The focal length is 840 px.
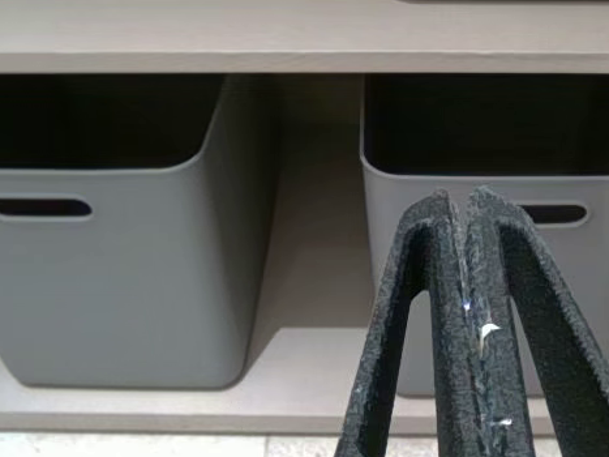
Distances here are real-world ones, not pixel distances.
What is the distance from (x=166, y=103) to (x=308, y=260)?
0.23 meters

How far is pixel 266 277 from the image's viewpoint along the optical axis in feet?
3.12

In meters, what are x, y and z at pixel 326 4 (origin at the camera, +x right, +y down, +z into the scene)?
(0.015, -0.151, 0.574)

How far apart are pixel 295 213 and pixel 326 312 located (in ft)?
0.51

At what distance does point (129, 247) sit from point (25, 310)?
14.2cm

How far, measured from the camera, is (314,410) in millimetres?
830

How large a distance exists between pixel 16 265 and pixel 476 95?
1.484 ft

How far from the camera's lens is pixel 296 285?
36.96 inches

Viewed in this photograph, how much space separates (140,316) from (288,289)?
21.6cm

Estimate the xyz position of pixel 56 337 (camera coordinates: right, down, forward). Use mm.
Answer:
(-225, 99, 796)

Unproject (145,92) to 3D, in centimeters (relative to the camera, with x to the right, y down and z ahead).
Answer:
(-16.4, -14.2, 90.6)

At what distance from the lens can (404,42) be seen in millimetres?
536

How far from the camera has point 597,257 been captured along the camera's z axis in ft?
2.16

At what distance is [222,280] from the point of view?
2.431ft

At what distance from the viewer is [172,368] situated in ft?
2.70

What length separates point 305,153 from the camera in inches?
42.69

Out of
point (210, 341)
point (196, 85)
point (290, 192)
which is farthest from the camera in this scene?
point (290, 192)

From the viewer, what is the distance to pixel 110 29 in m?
0.57

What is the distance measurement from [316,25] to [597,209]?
249 millimetres

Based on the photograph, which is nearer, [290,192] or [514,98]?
[514,98]

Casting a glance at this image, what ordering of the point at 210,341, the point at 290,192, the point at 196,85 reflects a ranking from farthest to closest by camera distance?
the point at 290,192 > the point at 196,85 > the point at 210,341

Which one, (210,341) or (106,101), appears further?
(106,101)
